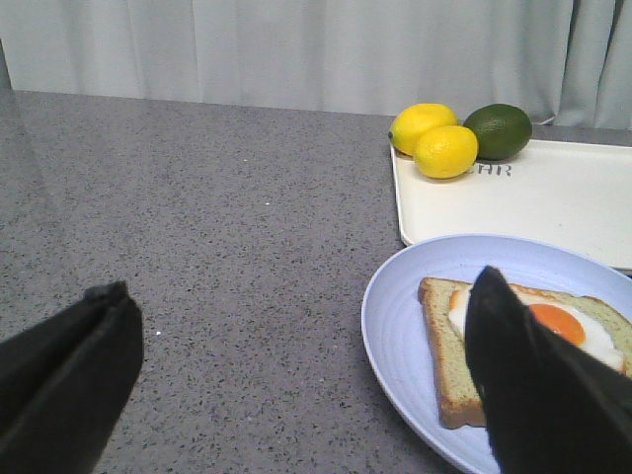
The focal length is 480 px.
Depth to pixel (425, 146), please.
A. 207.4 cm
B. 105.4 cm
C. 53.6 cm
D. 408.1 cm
C.
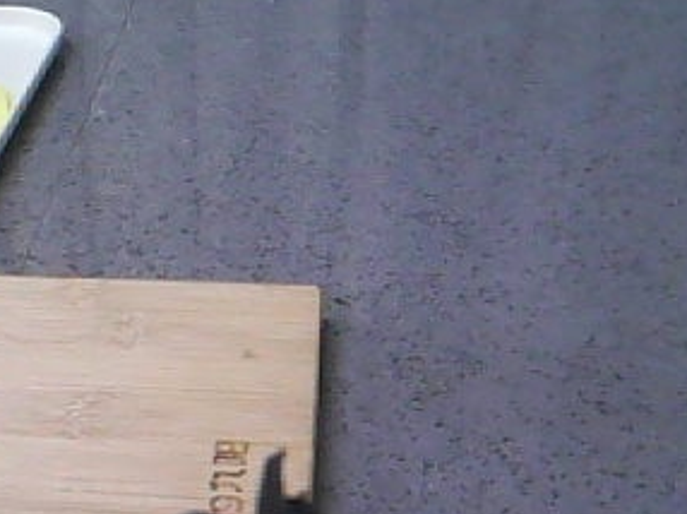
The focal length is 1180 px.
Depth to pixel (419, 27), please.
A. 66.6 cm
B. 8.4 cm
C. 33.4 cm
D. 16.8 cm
A.
